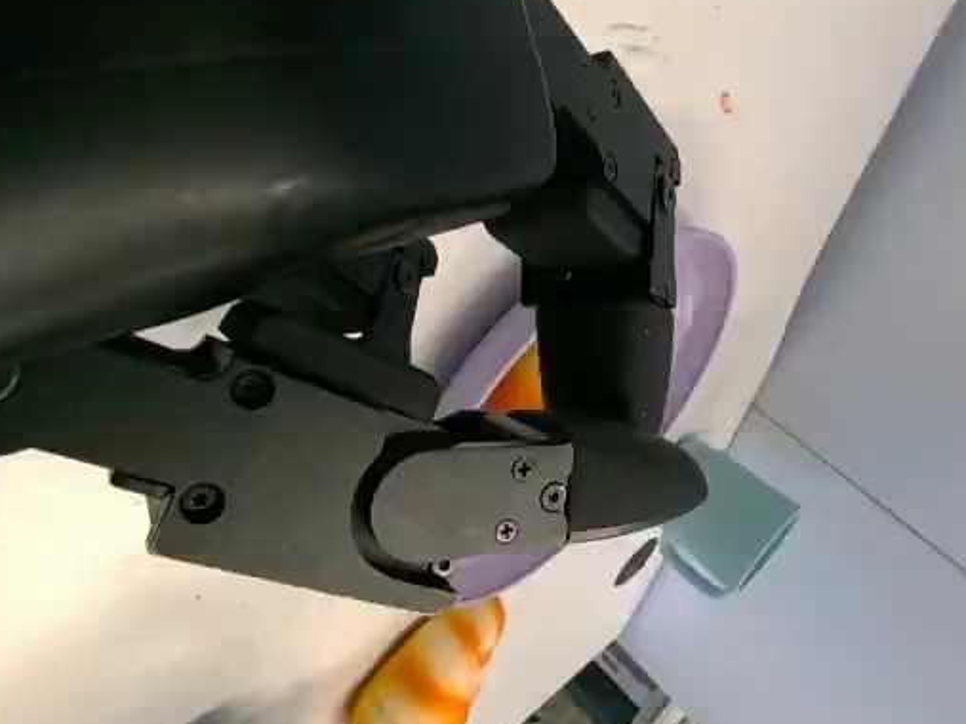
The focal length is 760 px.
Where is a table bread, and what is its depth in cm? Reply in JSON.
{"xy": [429, 692], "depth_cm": 35.4}
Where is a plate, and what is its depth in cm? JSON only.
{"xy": [705, 296], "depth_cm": 36.1}
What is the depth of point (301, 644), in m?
0.31
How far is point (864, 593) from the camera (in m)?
0.58
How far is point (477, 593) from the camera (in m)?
0.35
